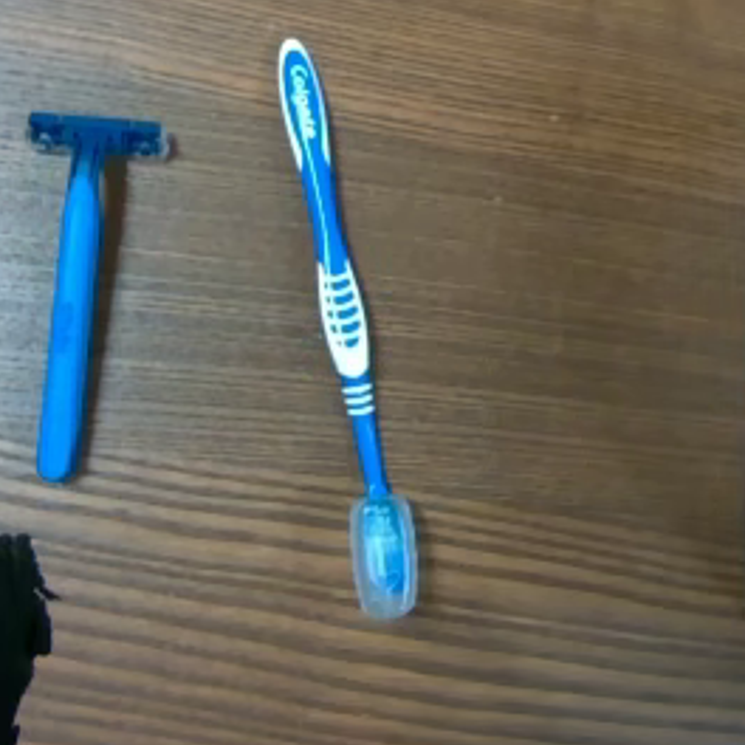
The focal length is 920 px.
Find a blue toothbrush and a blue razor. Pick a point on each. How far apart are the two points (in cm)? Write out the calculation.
Blue toothbrush: pixel (385, 557), depth ≈ 27.1 cm
Blue razor: pixel (97, 139), depth ≈ 28.6 cm
Gap across the image ≈ 15.6 cm
Depth gap = 28.6 - 27.1 = 1.5 cm
Distance = sqrt(gap across the image^2 + depth gap^2) = sqrt(15.6^2 + 1.5^2) = 15.7 cm
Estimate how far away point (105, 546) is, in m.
0.275
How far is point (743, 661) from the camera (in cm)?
30.6
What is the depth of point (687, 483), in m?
0.315
